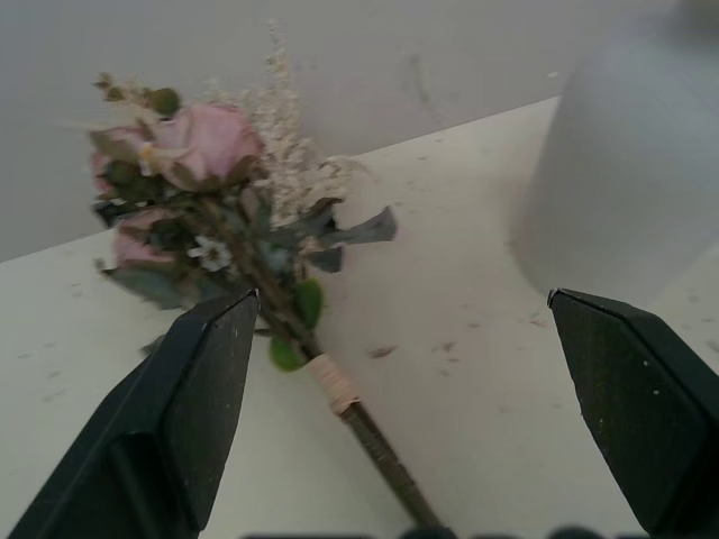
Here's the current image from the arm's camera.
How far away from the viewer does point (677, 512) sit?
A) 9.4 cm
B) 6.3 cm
B
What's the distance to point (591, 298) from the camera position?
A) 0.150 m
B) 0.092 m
B
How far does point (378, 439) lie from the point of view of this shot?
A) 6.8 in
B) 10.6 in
A
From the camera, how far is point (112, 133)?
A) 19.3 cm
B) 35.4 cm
A
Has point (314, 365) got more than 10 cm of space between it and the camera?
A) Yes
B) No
A
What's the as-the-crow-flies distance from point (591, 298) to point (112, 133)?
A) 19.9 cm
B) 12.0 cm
A
